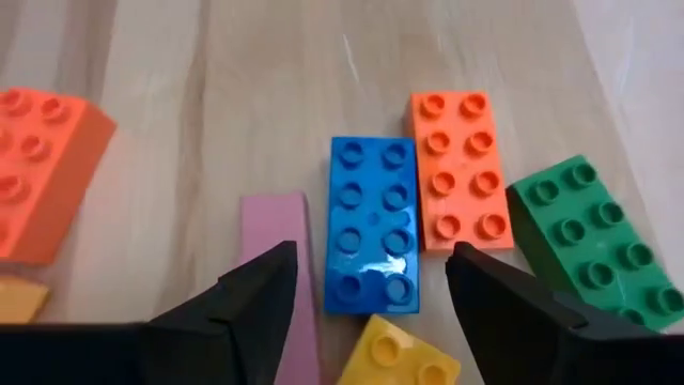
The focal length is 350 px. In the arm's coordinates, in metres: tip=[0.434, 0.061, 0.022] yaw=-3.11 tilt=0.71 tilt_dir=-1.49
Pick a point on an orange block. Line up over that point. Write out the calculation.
Orange block: at (56, 128)
Spot straight below the gripper: (373, 259)
Gap right in the image ≈ -0.121 m
Gap up in the image ≈ 0.048 m
Image right, in the arm's axes = (cos(yaw), sin(yaw)) = (cos(-3.11), sin(-3.11)) = (-1.000, -0.032)
Image up, in the arm's axes = (-sin(yaw), cos(yaw)) = (0.032, -1.000)
Move = gap right · image right + gap up · image up = -0.121 · (-1.000, -0.032) + 0.048 · (0.032, -1.000) = (0.123, -0.044) m
Target = tip + move = (0.434, 0.061) + (0.123, -0.044) = (0.557, 0.017) m
Distance to move = √(0.123² + (-0.044)²) = 0.131 m
Already lined up (within 0.02 m)? 0.131 ≥ 0.02, so no
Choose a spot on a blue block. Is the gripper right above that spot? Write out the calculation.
Blue block: at (371, 258)
Spot straight below the gripper: (373, 259)
Gap right in the image ≈ -0.001 m
Gap up in the image ≈ 0.000 m
Image right, in the arm's axes = (cos(yaw), sin(yaw)) = (cos(-3.11), sin(-3.11)) = (-1.000, -0.032)
Image up, in the arm's axes = (-sin(yaw), cos(yaw)) = (0.032, -1.000)
Move = gap right · image right + gap up · image up = -0.001 · (-1.000, -0.032) + 0.000 · (0.032, -1.000) = (0.001, 0.000) m
Target = tip + move = (0.434, 0.061) + (0.001, 0.000) = (0.435, 0.061) m
Distance to move = √(0.001² + 0.000²) = 0.001 m
Lined up (within 0.02 m)? 0.001 < 0.02, so yes
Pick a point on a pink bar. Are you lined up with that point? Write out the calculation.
Pink bar: at (274, 214)
Spot straight below the gripper: (373, 259)
Gap right in the image ≈ -0.036 m
Gap up in the image ≈ 0.017 m
Image right, in the arm's axes = (cos(yaw), sin(yaw)) = (cos(-3.11), sin(-3.11)) = (-1.000, -0.032)
Image up, in the arm's axes = (-sin(yaw), cos(yaw)) = (0.032, -1.000)
Move = gap right · image right + gap up · image up = -0.036 · (-1.000, -0.032) + 0.017 · (0.032, -1.000) = (0.037, -0.016) m
Target = tip + move = (0.434, 0.061) + (0.037, -0.016) = (0.471, 0.045) m
Distance to move = √(0.037² + (-0.016)²) = 0.040 m
Lined up (within 0.02 m)? 0.040 ≥ 0.02, so no
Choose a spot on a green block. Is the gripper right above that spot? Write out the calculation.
Green block: at (585, 250)
Spot straight below the gripper: (373, 259)
Gap right in the image ≈ 0.073 m
Gap up in the image ≈ 0.004 m
Image right, in the arm's axes = (cos(yaw), sin(yaw)) = (cos(-3.11), sin(-3.11)) = (-1.000, -0.032)
Image up, in the arm's axes = (-sin(yaw), cos(yaw)) = (0.032, -1.000)
Move = gap right · image right + gap up · image up = 0.073 · (-1.000, -0.032) + 0.004 · (0.032, -1.000) = (-0.073, -0.006) m
Target = tip + move = (0.434, 0.061) + (-0.073, -0.006) = (0.361, 0.055) m
Distance to move = √((-0.073)² + (-0.006)²) = 0.073 m
Lined up (within 0.02 m)? 0.073 ≥ 0.02, so no
